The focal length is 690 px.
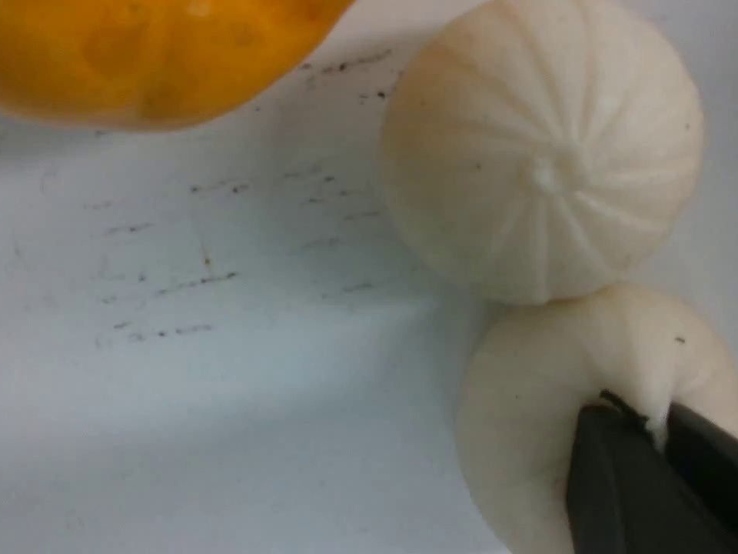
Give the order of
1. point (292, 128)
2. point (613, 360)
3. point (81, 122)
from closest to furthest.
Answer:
1. point (81, 122)
2. point (613, 360)
3. point (292, 128)

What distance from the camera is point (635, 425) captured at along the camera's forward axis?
107 mm

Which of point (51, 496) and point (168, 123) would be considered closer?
point (168, 123)

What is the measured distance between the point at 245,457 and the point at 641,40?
0.111 m

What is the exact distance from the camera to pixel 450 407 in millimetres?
147

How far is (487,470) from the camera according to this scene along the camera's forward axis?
0.127m

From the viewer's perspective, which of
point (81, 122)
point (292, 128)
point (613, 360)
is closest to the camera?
point (81, 122)

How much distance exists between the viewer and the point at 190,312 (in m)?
0.145

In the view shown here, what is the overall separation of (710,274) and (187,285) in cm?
10.6

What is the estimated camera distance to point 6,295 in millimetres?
146

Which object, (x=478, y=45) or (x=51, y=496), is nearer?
(x=478, y=45)

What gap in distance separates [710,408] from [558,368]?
26 mm

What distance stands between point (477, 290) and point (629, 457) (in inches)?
1.33

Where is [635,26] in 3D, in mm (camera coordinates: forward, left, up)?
(102, -39, 36)

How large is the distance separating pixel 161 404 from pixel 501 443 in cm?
7.3

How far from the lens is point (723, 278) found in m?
0.140

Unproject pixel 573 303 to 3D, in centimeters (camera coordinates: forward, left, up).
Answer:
(12.1, -3.6, -0.5)

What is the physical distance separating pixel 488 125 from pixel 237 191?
59 mm

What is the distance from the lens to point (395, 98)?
11.5 centimetres

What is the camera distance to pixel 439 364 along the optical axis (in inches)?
5.72

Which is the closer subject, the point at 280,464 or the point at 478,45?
the point at 478,45

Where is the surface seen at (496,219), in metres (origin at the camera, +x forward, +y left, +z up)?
(0.102, -0.019, 0.008)

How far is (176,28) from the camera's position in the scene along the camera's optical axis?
8.1 centimetres
